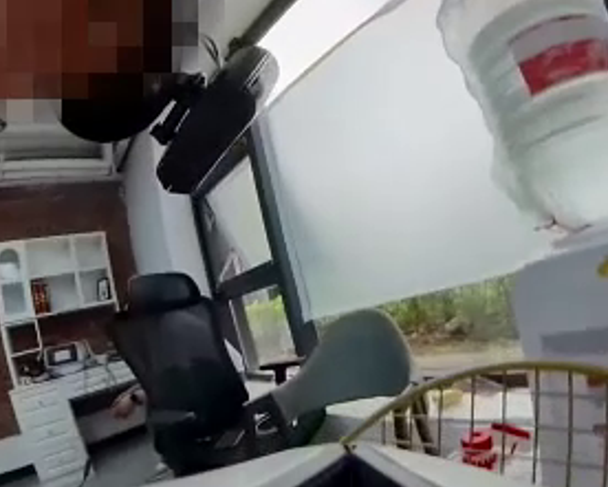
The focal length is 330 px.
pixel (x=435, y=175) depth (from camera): 1.141 m
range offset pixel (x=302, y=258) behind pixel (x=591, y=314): 1.430 m
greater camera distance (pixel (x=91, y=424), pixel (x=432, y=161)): pixel (x=91, y=424)
